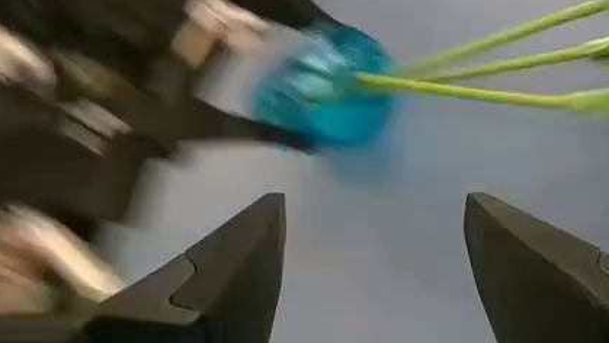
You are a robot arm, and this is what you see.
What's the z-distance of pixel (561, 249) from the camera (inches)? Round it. 3 in
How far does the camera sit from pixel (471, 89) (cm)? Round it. 23 cm
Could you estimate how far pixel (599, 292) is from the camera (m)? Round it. 0.06 m
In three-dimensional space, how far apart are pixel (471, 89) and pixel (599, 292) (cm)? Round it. 19 cm
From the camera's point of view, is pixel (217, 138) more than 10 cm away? yes
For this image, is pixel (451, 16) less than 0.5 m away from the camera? yes
